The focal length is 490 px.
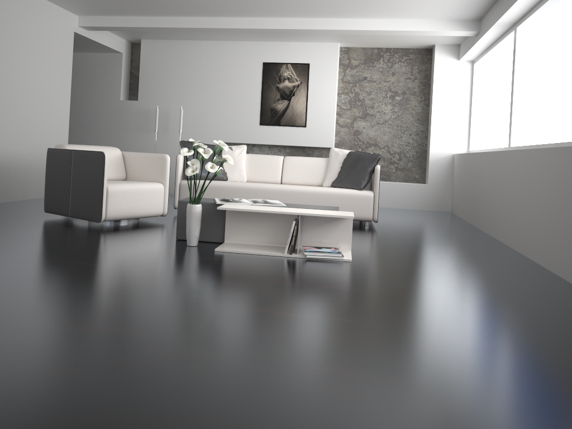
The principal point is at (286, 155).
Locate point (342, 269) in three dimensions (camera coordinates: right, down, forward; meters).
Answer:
(0.36, 0.73, 3.15)

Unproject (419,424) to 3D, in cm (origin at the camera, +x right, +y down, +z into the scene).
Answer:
(36, 73, 133)

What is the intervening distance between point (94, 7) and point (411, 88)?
15.5 ft

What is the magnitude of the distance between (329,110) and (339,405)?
6.41 m

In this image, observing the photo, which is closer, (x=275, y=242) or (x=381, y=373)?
(x=381, y=373)

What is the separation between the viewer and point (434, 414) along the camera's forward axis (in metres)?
1.39

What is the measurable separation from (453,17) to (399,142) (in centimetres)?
231

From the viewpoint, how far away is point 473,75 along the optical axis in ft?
23.9

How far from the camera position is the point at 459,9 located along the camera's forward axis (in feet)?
18.6

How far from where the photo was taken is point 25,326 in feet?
6.19

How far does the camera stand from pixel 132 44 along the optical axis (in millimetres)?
8454

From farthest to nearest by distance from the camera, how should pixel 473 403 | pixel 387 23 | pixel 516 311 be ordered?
pixel 387 23 → pixel 516 311 → pixel 473 403

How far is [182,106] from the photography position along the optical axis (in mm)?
8012

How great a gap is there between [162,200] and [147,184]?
0.24 m

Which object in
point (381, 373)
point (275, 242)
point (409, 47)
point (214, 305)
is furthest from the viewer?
point (409, 47)

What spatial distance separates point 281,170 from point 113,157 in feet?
6.35

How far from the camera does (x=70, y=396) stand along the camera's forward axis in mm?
1381

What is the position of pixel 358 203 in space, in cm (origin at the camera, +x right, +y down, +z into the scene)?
(76, 50, 520)

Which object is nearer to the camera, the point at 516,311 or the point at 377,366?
the point at 377,366

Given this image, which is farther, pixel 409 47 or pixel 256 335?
pixel 409 47

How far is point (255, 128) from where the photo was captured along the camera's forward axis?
25.7 feet

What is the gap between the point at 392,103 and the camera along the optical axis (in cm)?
777

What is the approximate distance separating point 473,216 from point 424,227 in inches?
33.2
